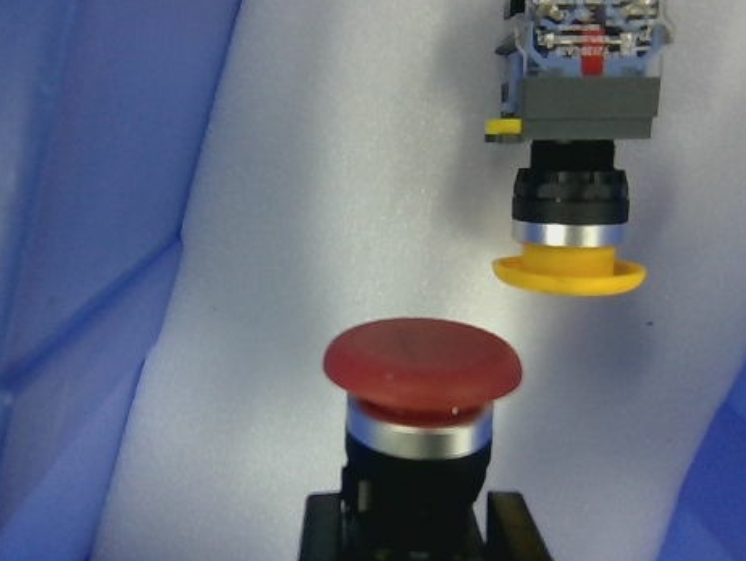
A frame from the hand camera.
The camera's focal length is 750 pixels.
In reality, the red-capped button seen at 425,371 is 0.038 meters wide.
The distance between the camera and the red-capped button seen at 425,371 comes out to 0.140 meters.
